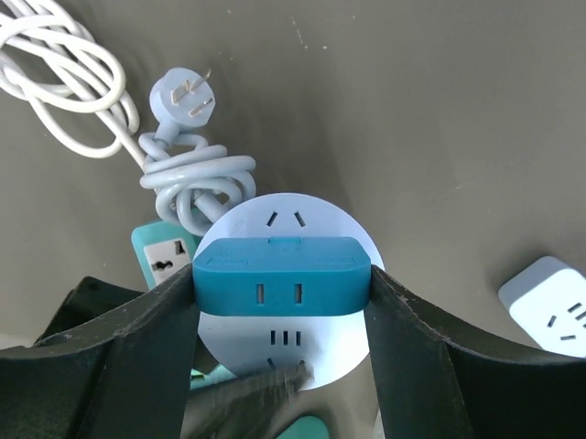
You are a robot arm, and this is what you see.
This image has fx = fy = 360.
the round pale-blue socket at (315,352) depth:
17.1 centimeters
the blue plug at (283,274) depth estimate:
12.2 centimeters
the point at (549,225) distance from viewpoint:
22.2 centimeters
the point at (307,66) depth estimate:
22.9 centimeters
the point at (336,184) camera range:
24.3 centimeters
the point at (467,173) depth beyond the point at (226,301):
9.9 centimeters
the point at (118,57) camera range:
25.3 centimeters
